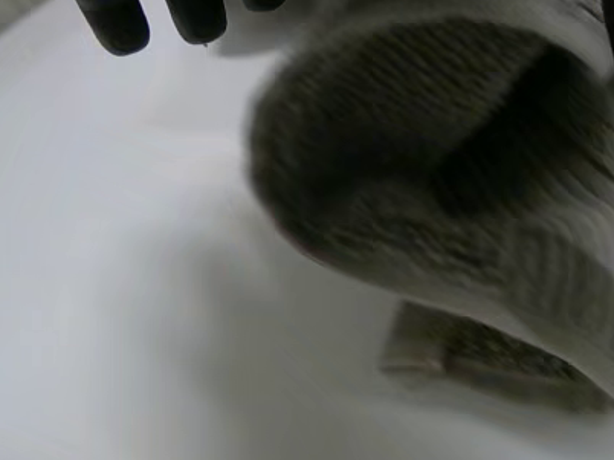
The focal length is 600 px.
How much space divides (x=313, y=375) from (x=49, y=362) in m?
0.143

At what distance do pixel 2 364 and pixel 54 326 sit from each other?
0.031m

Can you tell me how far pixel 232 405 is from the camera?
0.958 feet

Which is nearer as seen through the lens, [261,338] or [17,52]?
[261,338]

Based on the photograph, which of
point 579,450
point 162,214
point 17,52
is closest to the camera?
point 579,450

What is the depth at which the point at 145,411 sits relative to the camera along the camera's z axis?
301 mm

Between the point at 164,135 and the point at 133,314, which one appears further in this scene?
the point at 164,135

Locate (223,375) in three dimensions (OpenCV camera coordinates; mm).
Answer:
(-39, 70, 301)

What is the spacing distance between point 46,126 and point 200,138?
0.473 ft

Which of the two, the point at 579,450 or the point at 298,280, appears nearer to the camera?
the point at 579,450

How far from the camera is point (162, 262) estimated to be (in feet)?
1.140

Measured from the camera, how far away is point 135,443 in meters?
0.293

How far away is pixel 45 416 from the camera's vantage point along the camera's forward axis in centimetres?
31.4

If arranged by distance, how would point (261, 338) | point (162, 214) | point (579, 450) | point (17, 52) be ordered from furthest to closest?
point (17, 52)
point (162, 214)
point (261, 338)
point (579, 450)

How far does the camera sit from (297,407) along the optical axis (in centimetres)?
28.5

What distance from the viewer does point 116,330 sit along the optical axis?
330 millimetres

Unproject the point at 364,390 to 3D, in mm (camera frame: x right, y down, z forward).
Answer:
(27, 75, 284)

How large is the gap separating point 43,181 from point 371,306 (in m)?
0.253

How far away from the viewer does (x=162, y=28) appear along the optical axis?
19.99 inches

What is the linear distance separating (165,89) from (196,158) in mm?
87

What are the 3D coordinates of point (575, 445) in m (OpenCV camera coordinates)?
(0.115, 0.093, 0.250)

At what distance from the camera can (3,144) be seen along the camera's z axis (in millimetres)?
474

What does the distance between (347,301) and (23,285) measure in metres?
0.195
